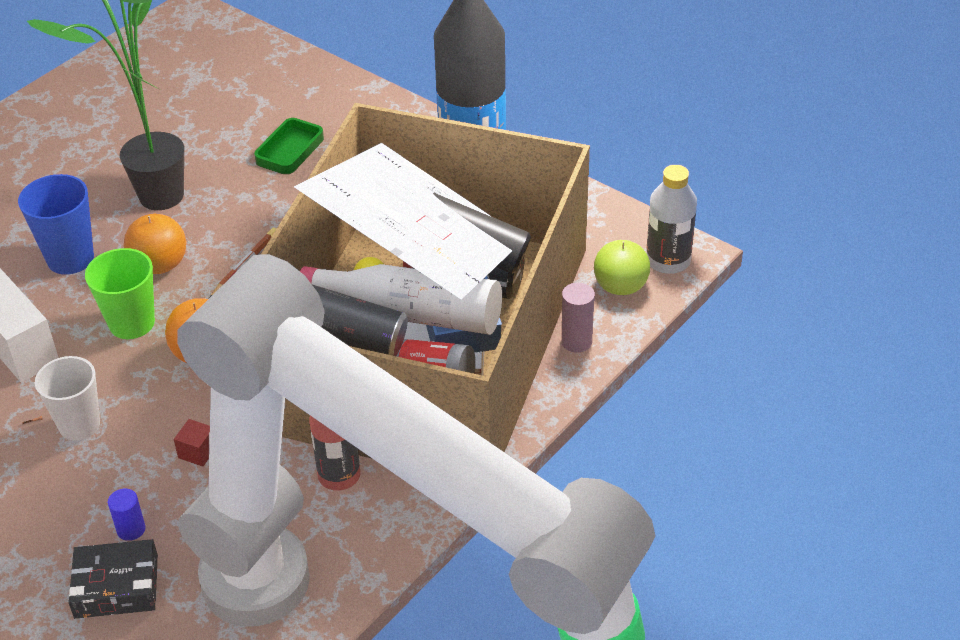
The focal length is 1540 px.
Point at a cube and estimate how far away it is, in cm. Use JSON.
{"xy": [193, 442], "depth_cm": 169.3}
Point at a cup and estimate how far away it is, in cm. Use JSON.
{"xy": [123, 291], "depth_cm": 178.7}
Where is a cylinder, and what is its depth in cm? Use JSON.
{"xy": [577, 317], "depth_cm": 178.3}
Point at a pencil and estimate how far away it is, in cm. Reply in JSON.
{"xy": [253, 251], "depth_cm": 194.7}
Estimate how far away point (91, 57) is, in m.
2.27
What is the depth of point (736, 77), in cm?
370.7
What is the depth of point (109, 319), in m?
1.83
